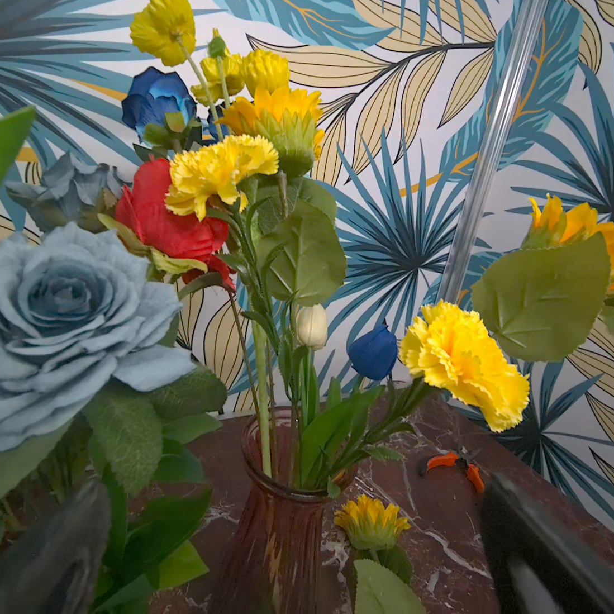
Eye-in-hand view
gripper axis vs the red rose seen at (189, 238): inside 32mm? Reply YES or NO.
NO
What two moves in the plane normal to the approach direction would put the TCP in line with the vase seen at (267, 577) (millimeters)? A rough figure will do.
22mm left / 259mm down
I'd like the distance from the camera to the vase seen at (267, 577). I need it in millimeters. A rough figure will do.
310mm
If we only count the gripper's forward direction, how far is the red rose seen at (189, 238) from the fingertips (millimeters)? A rough figure will do.
157mm
